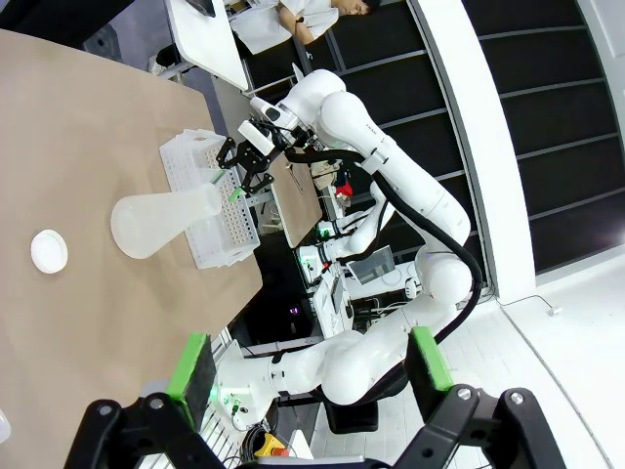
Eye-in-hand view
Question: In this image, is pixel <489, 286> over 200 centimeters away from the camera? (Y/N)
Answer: Y

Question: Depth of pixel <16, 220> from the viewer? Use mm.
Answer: 311 millimeters

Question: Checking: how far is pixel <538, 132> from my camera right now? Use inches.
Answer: 147.0 inches

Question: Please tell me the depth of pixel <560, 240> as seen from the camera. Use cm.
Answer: 399.9 centimeters

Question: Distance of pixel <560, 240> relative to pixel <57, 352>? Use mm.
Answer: 5208 millimeters

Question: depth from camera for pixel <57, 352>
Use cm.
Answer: 32.7 centimeters

